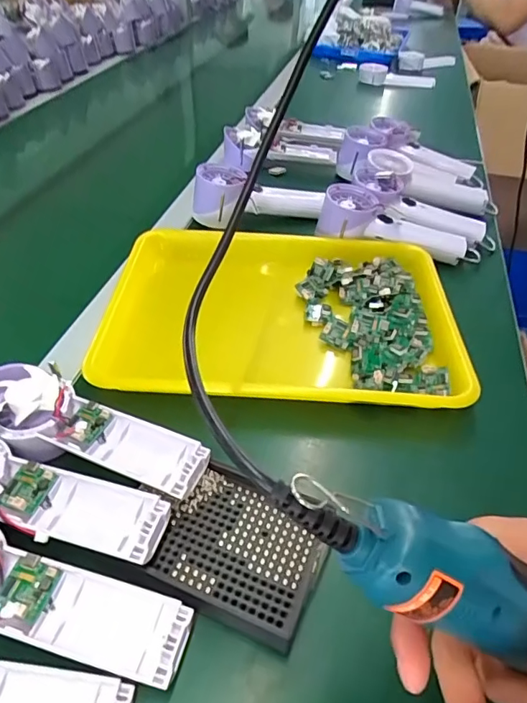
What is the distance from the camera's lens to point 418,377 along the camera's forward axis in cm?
44.3

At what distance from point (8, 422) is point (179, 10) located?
129.5 centimetres

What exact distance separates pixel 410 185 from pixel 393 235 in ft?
0.373

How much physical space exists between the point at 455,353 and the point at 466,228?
0.778 ft

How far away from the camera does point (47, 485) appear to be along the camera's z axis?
1.066 feet

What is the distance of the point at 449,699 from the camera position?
0.202 metres

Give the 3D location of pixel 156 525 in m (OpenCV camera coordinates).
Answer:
(-0.066, 0.107, 0.306)

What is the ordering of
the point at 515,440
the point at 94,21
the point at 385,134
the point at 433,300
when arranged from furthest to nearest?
the point at 94,21
the point at 385,134
the point at 433,300
the point at 515,440

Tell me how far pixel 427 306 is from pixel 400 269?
0.066 m

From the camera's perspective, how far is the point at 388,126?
745 millimetres

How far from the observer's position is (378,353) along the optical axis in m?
0.459

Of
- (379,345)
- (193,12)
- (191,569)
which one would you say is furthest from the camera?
(193,12)

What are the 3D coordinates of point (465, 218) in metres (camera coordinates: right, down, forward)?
(0.256, -0.168, 0.627)

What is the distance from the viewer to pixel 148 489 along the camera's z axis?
1.064 feet

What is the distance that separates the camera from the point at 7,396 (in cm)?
36.2

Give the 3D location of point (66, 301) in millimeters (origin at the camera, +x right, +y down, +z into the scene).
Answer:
(-616, -156, 1548)

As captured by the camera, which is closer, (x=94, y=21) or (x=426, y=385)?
(x=426, y=385)

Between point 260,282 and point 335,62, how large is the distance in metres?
0.822

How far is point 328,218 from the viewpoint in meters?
0.586

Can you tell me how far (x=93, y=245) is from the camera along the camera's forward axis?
6.534ft

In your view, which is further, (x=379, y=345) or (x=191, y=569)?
(x=379, y=345)

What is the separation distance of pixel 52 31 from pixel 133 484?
99.7 cm

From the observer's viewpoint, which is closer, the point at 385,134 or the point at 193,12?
the point at 385,134
